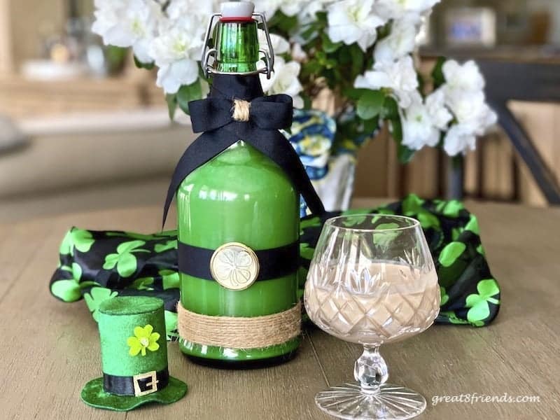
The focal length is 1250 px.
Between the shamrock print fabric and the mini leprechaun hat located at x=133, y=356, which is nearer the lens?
The mini leprechaun hat

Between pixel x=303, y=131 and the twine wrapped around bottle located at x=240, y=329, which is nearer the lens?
The twine wrapped around bottle located at x=240, y=329

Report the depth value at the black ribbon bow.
98.1 cm

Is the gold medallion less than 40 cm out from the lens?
No

